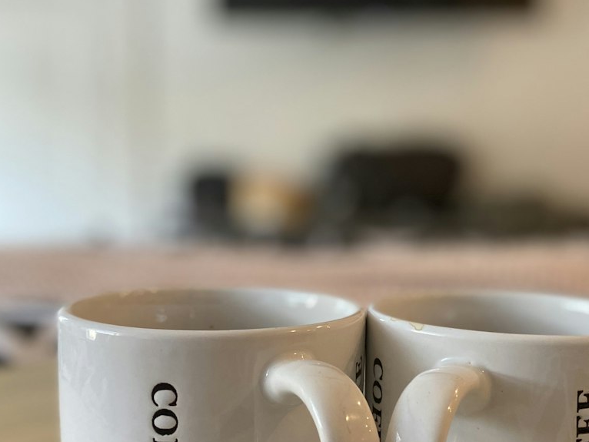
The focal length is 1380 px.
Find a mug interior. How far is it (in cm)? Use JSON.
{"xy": [213, 309], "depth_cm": 43.6}
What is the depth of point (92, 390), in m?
0.37
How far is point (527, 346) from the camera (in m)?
0.36
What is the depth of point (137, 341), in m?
0.36
